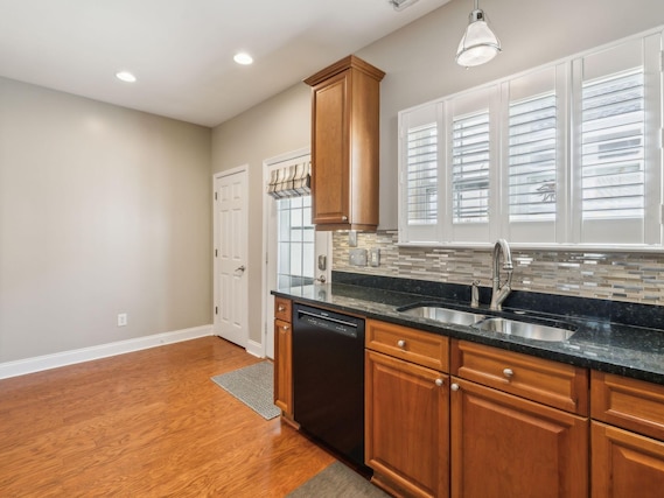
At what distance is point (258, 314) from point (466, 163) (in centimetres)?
263

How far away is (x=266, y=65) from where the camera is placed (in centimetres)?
292

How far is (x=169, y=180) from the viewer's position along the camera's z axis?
4138 mm

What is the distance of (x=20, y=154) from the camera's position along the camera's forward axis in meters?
3.12

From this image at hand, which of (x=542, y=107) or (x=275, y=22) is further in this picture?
(x=275, y=22)

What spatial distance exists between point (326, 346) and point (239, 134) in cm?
296

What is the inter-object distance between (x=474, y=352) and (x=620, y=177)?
3.20 feet

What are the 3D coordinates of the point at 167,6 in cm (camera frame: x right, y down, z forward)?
(-105, -154, 214)

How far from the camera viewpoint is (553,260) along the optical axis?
5.81 ft

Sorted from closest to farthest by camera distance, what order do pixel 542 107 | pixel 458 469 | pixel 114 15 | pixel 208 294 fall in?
pixel 458 469
pixel 542 107
pixel 114 15
pixel 208 294

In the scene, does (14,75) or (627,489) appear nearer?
(627,489)

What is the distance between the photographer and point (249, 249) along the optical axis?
384cm

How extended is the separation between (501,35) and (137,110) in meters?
3.71

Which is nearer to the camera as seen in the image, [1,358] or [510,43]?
[510,43]

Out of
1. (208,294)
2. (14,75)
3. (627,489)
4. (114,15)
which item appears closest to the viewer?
(627,489)

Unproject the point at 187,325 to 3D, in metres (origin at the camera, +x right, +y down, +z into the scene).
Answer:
(-1.85, 0.98, 4.30)

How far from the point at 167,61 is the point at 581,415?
3452 mm

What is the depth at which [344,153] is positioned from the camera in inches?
91.3

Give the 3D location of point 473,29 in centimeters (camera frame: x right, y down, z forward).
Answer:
(60, -93, 149)

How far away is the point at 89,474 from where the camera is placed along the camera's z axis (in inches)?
72.9

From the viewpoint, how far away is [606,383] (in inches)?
44.5

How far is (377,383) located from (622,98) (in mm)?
1678

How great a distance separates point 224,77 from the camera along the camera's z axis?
122 inches
